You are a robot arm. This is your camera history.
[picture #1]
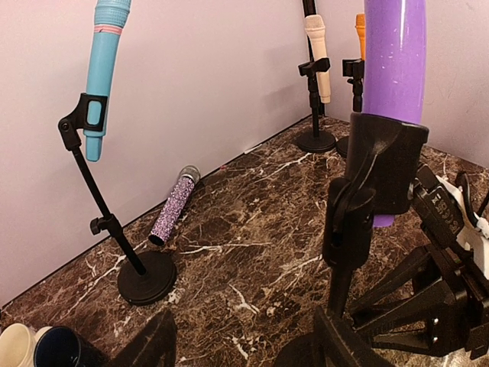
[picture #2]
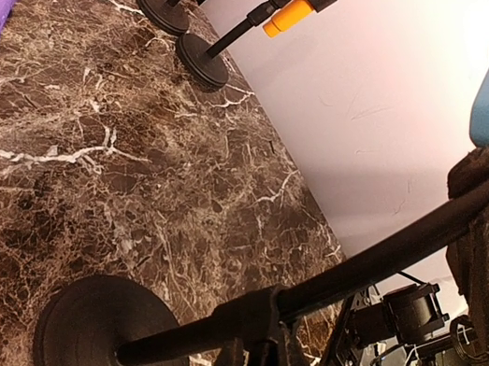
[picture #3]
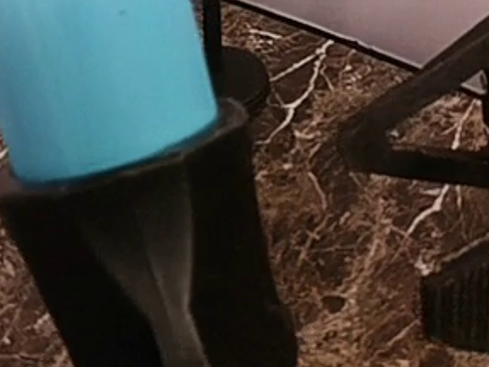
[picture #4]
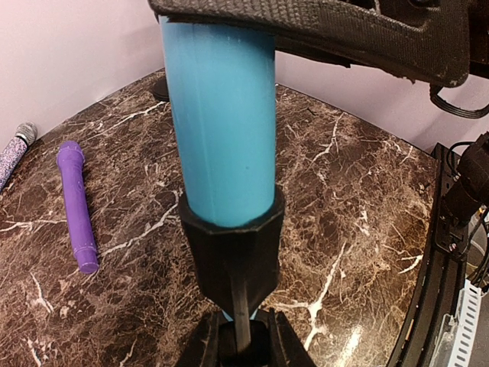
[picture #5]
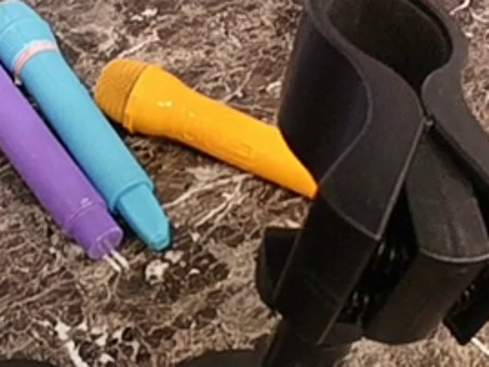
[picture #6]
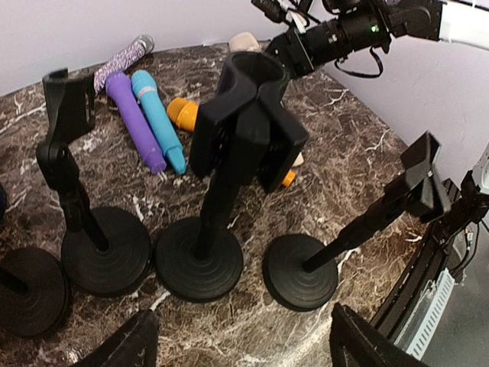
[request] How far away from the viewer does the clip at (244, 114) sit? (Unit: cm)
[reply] About 12.0 centimeters
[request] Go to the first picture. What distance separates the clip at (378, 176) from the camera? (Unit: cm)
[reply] About 10.2 centimeters
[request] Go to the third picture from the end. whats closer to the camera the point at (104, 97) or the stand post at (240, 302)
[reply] The stand post at (240, 302)
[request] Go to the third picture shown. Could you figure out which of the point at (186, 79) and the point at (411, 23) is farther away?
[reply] The point at (411, 23)
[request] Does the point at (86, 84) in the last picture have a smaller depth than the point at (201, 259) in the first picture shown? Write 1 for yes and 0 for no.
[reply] 1
